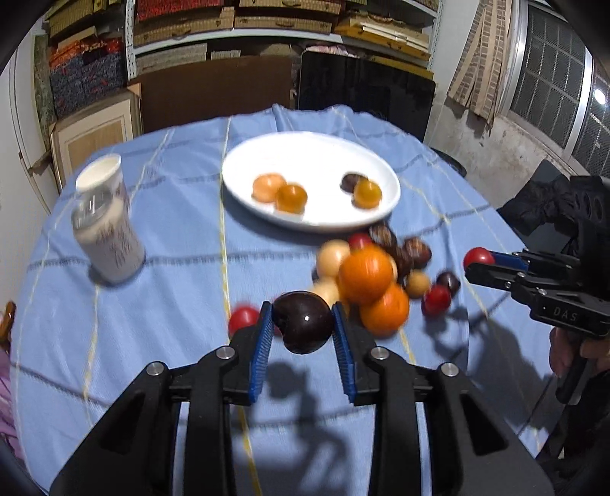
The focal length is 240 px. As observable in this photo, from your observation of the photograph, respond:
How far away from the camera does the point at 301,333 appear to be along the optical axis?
0.103m

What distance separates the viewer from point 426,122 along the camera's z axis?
136.9 centimetres

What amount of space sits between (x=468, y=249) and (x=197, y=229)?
0.382 metres

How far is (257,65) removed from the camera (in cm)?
93.1

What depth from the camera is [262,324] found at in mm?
99

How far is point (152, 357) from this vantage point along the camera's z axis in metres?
0.162

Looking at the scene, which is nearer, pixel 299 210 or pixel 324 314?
pixel 324 314

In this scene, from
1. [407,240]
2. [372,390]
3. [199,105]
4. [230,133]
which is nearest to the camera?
[372,390]

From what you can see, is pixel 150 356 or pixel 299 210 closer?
pixel 150 356

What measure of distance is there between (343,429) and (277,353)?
87mm

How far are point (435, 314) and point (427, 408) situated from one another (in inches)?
6.92

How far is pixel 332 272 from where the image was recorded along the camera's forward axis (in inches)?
8.15

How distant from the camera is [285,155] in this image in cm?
38.4

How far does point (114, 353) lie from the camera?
15.3 cm

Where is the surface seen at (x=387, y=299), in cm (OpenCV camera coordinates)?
(7.1, 4.0, 18.2)

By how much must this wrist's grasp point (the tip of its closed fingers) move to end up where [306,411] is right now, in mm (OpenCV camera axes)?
(4, 91, 23)

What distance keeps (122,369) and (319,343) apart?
187 mm

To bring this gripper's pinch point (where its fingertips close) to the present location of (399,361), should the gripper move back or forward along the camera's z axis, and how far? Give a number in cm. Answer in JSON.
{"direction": "back", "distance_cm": 5.9}

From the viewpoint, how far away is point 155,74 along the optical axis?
30.04 inches

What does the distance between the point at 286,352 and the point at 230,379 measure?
0.127 meters

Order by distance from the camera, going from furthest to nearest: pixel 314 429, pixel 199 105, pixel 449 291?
1. pixel 199 105
2. pixel 449 291
3. pixel 314 429

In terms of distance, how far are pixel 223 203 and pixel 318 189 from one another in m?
0.136

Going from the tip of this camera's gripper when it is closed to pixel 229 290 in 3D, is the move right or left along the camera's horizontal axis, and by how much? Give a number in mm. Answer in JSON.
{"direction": "left", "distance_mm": 69}

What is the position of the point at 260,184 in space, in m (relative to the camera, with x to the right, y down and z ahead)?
(-0.050, -0.083, 0.278)

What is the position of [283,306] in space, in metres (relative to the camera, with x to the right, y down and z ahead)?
(-0.008, 0.026, 0.109)

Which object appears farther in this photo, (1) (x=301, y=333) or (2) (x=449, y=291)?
(2) (x=449, y=291)

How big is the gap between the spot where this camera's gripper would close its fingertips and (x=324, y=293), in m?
0.055
